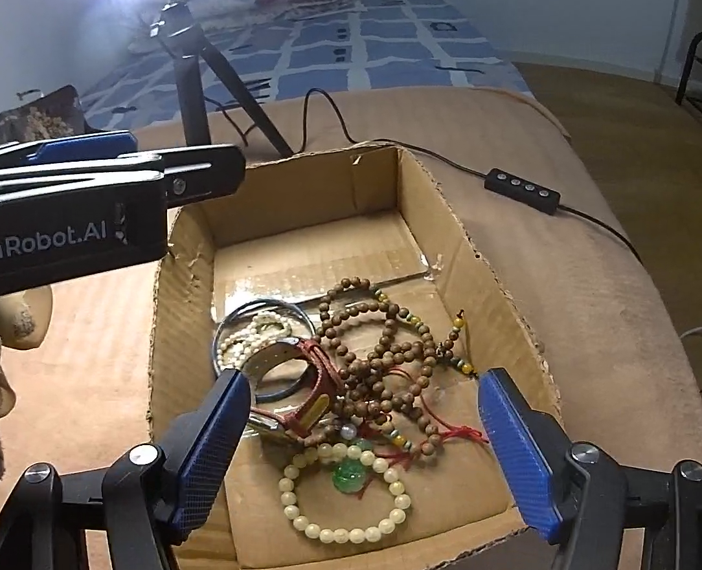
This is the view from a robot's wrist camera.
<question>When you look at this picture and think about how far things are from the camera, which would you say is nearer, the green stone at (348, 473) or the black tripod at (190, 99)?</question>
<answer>The green stone.</answer>
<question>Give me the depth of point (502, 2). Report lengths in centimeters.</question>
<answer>About 118.6 centimeters.</answer>
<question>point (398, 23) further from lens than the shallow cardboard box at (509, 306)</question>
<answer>Yep.</answer>
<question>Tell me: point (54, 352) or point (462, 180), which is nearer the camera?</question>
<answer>Point (54, 352).</answer>
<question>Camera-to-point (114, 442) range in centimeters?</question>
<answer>About 21.5 centimeters.</answer>
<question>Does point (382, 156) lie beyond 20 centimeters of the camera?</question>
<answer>Yep.</answer>
